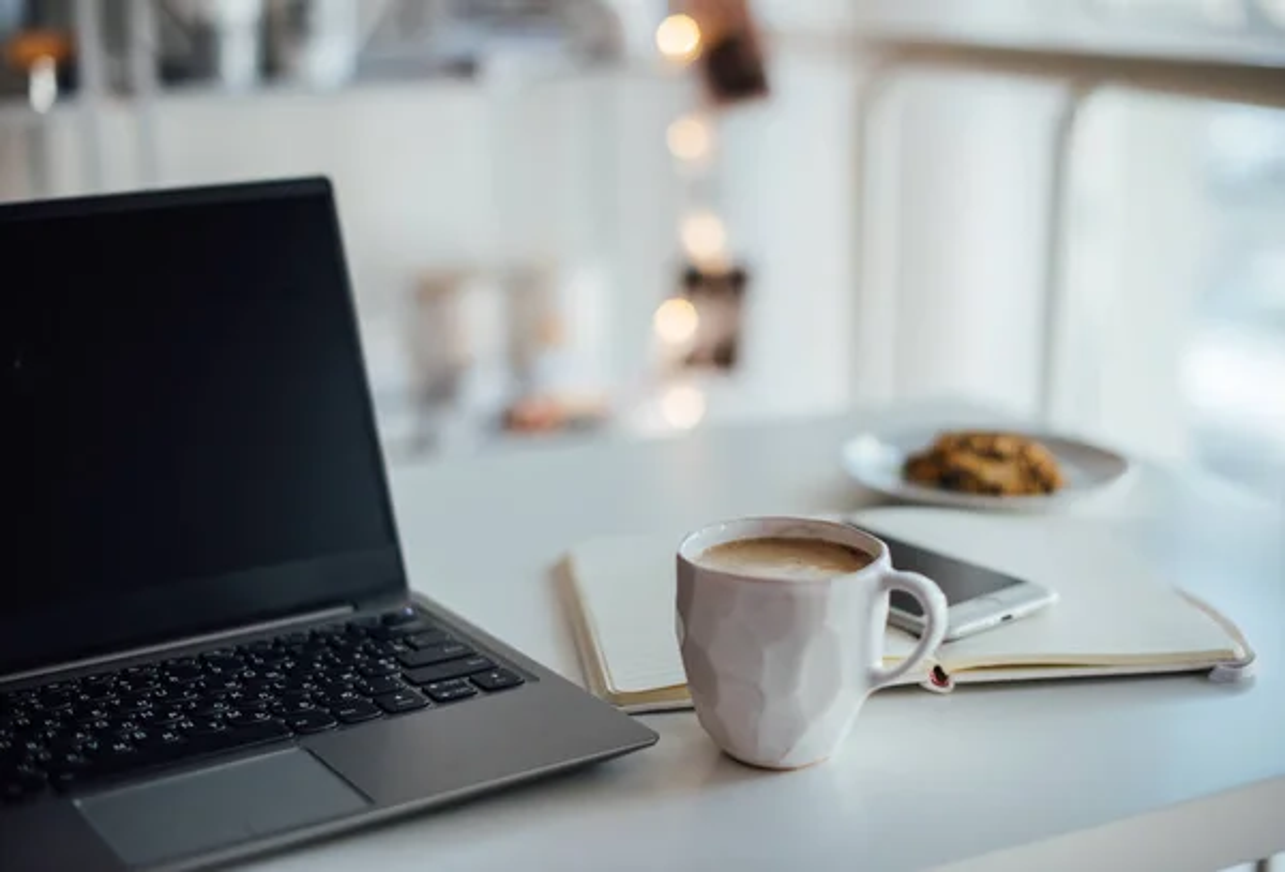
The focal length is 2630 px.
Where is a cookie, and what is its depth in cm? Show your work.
Pixel: (986, 465)
Opposite edges: (906, 459), (1061, 470)
Size in the image = √((1061 − 906)² + (470 − 459)²) = 155 px
Real size ≈ 8.4 cm
Distance from the camera = focal length × real size / size in the image = 2630 × 8.4 / 155 = 142.5 cm
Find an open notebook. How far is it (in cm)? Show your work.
Pixel: (1018, 650)
Opposite edges: (575, 611), (1223, 618)
Size in the image = √((1223 − 575)² + (618 − 611)²) = 648 px
Real size ≈ 30.2 cm
Distance from the camera = focal length × real size / size in the image = 2630 × 30.2 / 648 = 122.6 cm
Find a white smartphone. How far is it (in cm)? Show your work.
Pixel: (962, 592)
Opposite edges: (870, 532), (1050, 605)
Size in the image = √((1050 − 870)² + (605 − 532)²) = 194 px
Real size ≈ 9.0 cm
Distance from the camera = focal length × real size / size in the image = 2630 × 9.0 / 194 = 122.0 cm
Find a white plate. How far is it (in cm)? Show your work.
Pixel: (909, 440)
Opposite edges: (844, 461), (1127, 476)
Size in the image = √((1127 − 844)² + (476 − 461)²) = 283 px
Real size ≈ 16.0 cm
Distance from the camera = focal length × real size / size in the image = 2630 × 16.0 / 283 = 148.7 cm
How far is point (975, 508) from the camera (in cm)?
140.3
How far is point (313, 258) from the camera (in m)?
1.26
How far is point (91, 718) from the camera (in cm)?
109.6
